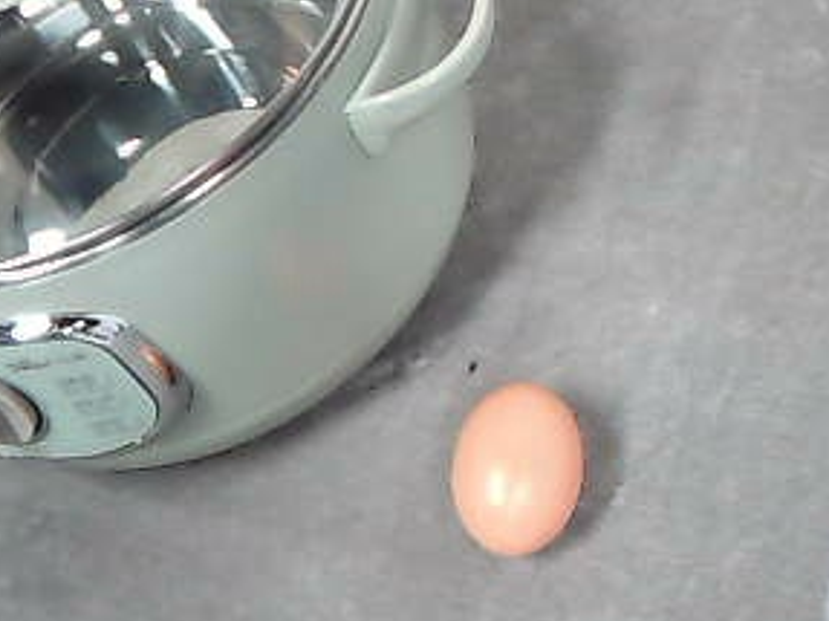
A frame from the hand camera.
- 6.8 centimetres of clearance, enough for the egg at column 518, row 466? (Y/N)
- Y.
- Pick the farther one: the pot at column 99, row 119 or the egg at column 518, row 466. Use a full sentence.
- In this photo, of the pot at column 99, row 119 and the egg at column 518, row 466, the more distant one is the pot.
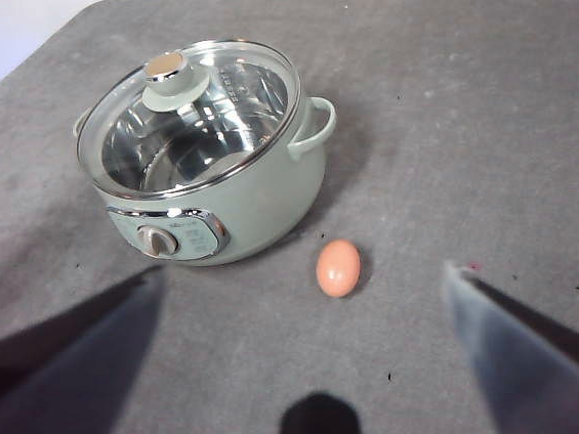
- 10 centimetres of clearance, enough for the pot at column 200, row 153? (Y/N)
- N.
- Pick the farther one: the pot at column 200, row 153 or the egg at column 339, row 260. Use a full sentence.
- In this photo, of the pot at column 200, row 153 and the egg at column 339, row 260, the more distant one is the pot.
